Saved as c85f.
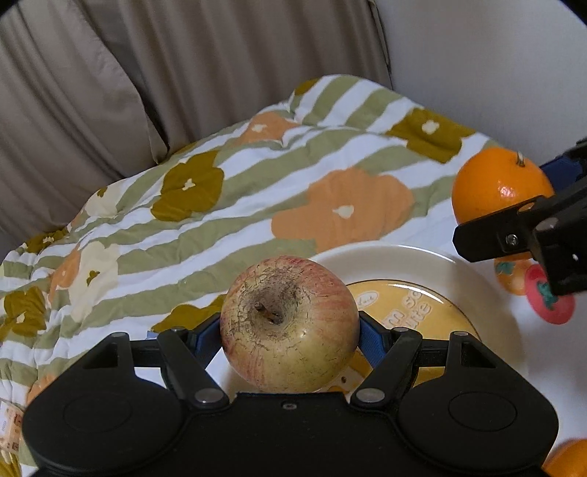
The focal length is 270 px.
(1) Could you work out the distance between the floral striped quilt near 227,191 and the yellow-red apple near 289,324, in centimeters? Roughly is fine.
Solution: 60
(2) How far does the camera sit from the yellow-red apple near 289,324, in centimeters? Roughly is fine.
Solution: 11
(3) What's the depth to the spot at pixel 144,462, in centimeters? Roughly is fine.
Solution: 4
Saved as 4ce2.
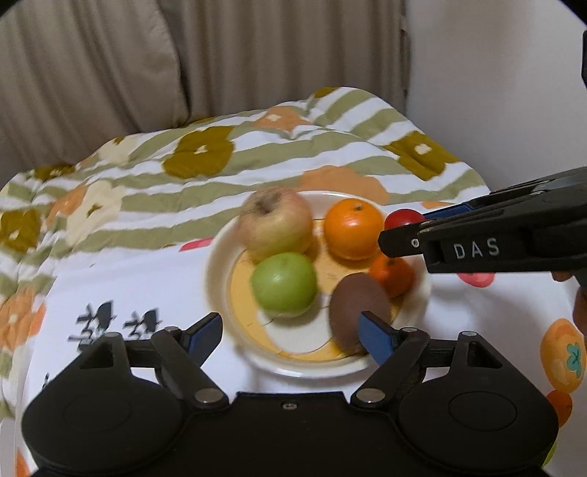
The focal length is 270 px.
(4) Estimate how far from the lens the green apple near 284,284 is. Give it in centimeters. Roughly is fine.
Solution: 20
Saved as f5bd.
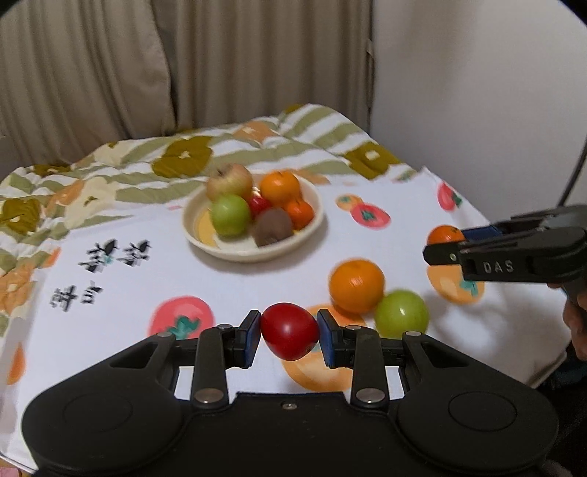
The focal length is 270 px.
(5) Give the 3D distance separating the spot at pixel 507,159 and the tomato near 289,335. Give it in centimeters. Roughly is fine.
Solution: 88
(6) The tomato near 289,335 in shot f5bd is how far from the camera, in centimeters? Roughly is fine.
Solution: 13
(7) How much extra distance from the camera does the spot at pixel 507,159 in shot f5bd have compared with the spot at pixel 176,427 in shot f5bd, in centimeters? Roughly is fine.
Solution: 55
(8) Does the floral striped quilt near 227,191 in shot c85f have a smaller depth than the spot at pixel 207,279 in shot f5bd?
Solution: No.
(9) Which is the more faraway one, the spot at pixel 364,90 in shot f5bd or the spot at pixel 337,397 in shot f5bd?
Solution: spot at pixel 364,90 in shot f5bd
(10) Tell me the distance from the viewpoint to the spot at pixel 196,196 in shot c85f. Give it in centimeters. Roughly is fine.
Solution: 70
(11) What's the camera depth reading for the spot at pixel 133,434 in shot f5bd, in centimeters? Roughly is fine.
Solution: 4
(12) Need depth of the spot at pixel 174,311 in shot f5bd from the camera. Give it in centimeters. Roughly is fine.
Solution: 28
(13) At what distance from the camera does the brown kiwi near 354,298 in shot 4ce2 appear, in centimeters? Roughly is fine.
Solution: 18
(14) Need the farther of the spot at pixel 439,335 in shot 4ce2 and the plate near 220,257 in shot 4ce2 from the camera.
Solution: plate near 220,257 in shot 4ce2
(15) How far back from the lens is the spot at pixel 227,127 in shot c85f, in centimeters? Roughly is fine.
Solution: 105
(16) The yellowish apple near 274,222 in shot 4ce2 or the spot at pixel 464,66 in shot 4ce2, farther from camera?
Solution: spot at pixel 464,66 in shot 4ce2
